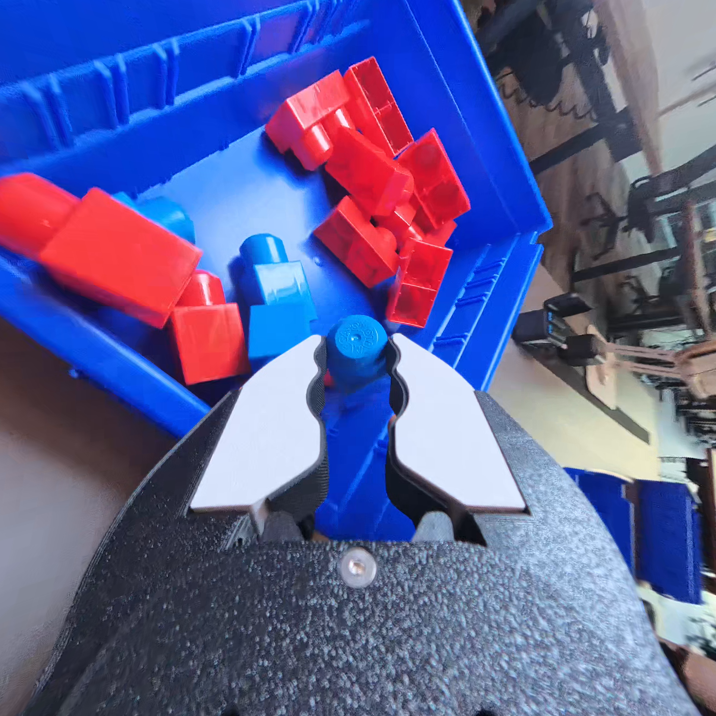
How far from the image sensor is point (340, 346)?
0.125 metres

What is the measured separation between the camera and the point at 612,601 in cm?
4.9

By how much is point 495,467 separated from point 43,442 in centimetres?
18.8

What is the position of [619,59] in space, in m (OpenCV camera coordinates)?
(0.940, -1.072, 1.081)

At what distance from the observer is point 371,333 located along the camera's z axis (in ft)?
0.419

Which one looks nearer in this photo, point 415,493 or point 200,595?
point 200,595

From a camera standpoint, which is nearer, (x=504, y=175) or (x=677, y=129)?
(x=504, y=175)

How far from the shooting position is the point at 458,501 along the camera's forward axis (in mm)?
64

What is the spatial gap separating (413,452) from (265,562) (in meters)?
0.039

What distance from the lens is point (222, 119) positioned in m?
0.169

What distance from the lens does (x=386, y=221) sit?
24.6 cm

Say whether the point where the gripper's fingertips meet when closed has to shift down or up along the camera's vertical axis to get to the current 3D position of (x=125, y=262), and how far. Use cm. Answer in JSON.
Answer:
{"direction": "up", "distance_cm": 2.6}

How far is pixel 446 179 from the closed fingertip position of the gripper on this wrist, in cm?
17.3

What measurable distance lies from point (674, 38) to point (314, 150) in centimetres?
520.2

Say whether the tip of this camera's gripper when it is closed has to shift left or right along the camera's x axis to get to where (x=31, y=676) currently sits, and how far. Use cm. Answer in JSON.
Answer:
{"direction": "left", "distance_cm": 13.9}

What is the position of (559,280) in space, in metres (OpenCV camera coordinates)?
(1.692, -0.647, 2.522)

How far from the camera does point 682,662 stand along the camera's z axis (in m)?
0.509

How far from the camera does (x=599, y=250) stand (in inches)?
125.94

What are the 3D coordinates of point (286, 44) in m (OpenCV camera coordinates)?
(-0.039, -0.171, 0.164)

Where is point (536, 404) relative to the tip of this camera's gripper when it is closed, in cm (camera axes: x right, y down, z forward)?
(30.9, 8.8, 37.5)

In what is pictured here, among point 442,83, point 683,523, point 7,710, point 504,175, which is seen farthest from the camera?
point 683,523

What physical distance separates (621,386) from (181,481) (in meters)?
1.130

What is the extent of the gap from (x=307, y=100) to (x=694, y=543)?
4.414 ft

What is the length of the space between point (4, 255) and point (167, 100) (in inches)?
3.55

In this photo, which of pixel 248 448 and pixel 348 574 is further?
pixel 248 448

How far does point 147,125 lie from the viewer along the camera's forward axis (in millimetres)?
131

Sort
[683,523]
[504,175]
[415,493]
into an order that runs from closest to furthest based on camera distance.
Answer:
[415,493], [504,175], [683,523]
